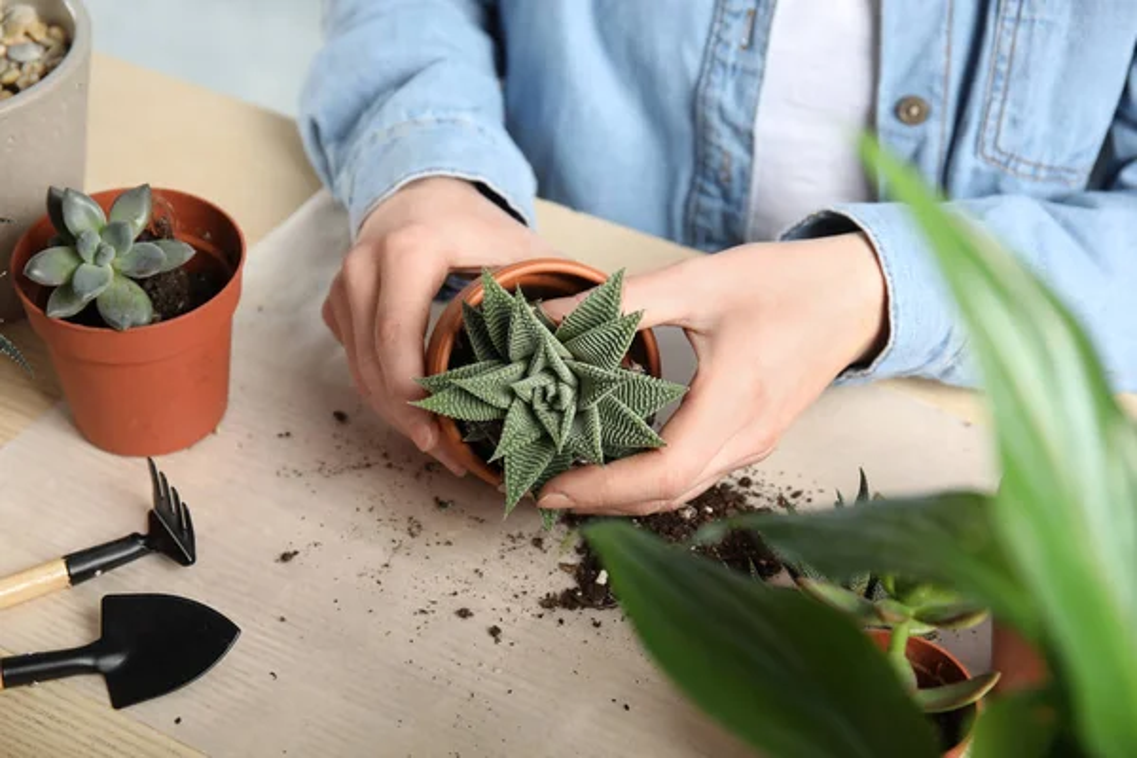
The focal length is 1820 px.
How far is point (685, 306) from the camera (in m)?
0.745
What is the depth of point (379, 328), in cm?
75.3
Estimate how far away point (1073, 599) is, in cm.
43.1
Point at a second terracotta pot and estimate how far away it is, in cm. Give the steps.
Pixel: (152, 357)
Edges: (112, 451), (192, 196)
Span in the image = √((192 − 112)² + (451 − 196)²) = 267 px
True span ≈ 11.3 cm
Distance from the camera = focal length × true span / span in the image = 1820 × 11.3 / 267 = 77.0 cm
